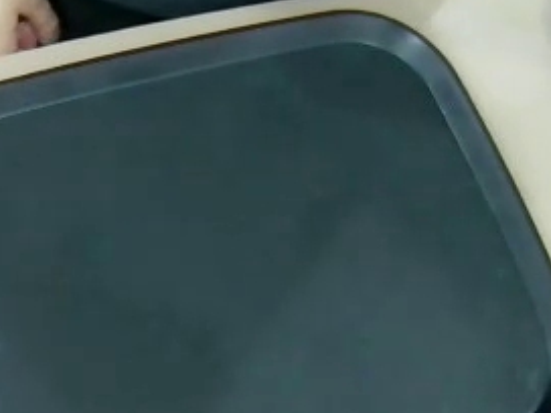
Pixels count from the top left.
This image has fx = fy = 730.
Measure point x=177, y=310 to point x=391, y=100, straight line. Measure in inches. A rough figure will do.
Around 7 in
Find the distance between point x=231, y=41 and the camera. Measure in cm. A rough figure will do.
Around 40 cm
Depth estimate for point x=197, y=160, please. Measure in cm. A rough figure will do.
Around 37 cm
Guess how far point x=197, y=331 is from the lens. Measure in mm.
Around 337 mm
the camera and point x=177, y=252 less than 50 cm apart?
Yes
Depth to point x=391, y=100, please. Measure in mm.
Around 420 mm
